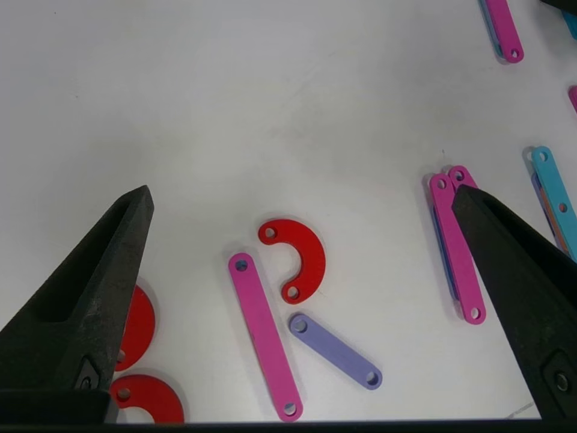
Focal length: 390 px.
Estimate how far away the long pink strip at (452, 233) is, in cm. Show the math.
Real size ~ 13.0 cm
Opposite edges: (437, 174), (476, 323)
Apparent size = sqrt((476 - 437)**2 + (323 - 174)**2) = 154 px
Depth = focal length * real size / apparent size = 390 * 13.0 / 154 = 32.9 cm
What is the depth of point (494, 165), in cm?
35.7
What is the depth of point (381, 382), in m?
0.311
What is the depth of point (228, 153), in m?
0.319
